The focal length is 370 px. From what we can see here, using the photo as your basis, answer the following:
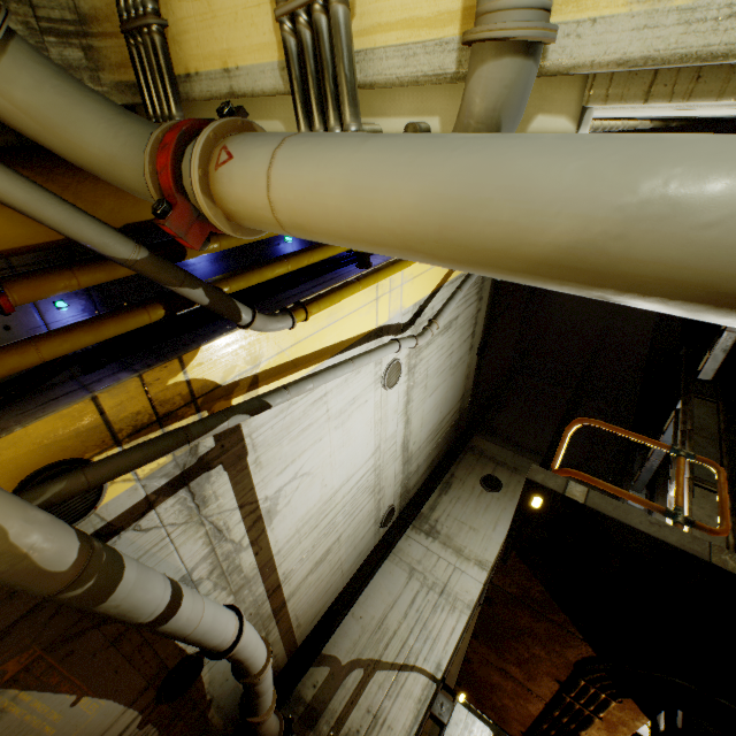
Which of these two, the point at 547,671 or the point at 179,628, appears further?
the point at 547,671

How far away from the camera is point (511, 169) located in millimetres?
1186

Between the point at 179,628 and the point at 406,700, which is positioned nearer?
the point at 179,628

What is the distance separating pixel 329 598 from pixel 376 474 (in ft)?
12.6

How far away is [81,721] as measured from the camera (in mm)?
4918

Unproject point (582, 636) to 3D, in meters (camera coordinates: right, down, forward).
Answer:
(2.45, 3.06, 4.20)

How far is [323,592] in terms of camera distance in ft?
32.9

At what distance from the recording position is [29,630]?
13.1ft

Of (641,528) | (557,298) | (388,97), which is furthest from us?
(557,298)

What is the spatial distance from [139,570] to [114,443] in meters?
1.38

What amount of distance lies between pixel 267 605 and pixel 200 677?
156 centimetres

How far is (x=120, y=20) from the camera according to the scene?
8.30 feet

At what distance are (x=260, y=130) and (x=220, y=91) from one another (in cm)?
61

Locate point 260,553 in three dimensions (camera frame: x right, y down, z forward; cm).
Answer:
(-205, 354, 702)

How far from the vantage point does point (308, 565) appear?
8789mm

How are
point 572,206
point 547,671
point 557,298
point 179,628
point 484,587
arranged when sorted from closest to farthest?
point 572,206 → point 179,628 → point 547,671 → point 484,587 → point 557,298

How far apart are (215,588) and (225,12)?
7358 mm

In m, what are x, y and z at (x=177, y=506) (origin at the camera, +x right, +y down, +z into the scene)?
(-2.62, 1.90, 5.06)

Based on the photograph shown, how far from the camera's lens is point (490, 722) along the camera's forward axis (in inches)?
344

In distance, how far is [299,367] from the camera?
6.18m

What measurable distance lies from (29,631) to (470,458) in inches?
558

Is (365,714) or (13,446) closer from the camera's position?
(13,446)

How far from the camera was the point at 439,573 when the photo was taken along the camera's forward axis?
11.6 meters
